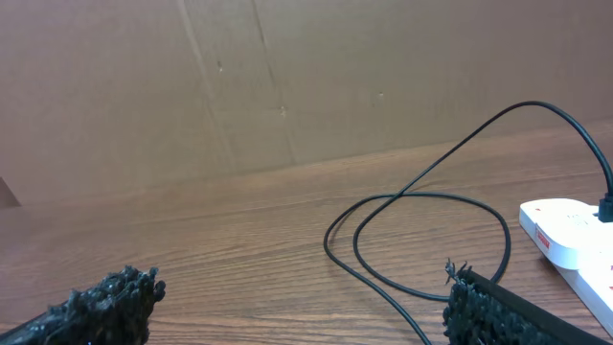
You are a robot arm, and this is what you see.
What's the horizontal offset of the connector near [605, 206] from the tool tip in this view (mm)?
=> 242 to the right
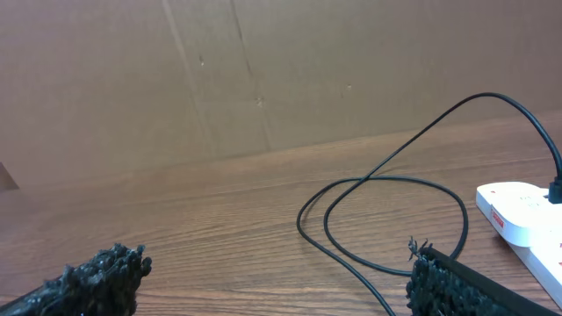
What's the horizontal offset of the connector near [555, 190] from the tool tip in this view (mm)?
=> 242 to the right
